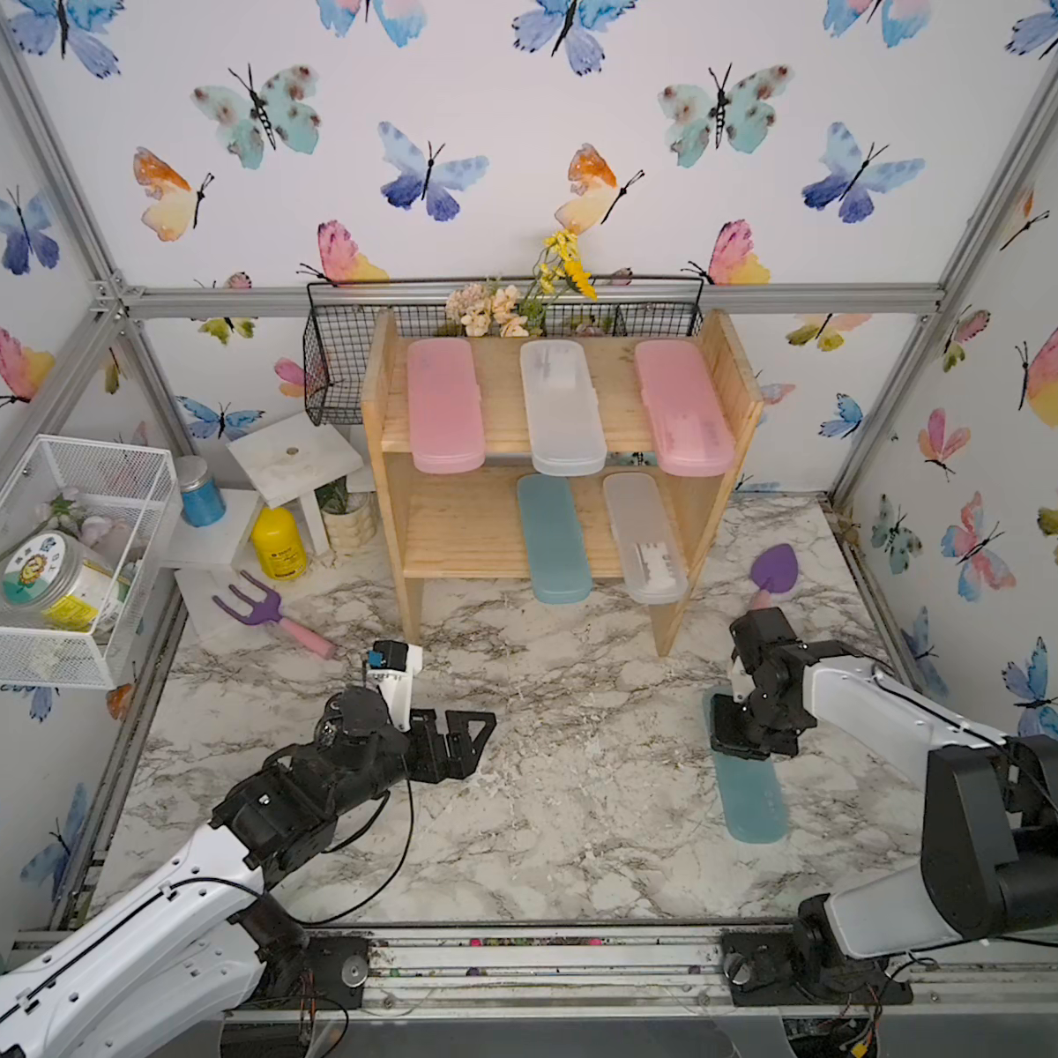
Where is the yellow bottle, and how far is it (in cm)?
(278, 547), 103.5 cm
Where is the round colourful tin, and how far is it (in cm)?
(45, 568), 64.4 cm
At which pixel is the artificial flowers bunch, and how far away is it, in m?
(480, 310), 0.839 m
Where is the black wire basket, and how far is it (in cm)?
(339, 310), 94.3 cm
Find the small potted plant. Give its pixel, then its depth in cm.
(349, 517), 109.3 cm
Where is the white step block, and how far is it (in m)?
(200, 557), 0.967 m
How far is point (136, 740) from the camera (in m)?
0.978
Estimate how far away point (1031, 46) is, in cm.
74.7
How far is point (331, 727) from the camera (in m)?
0.565
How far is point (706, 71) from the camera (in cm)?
77.0
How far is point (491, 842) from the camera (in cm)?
85.1
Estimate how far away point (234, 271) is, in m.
0.955
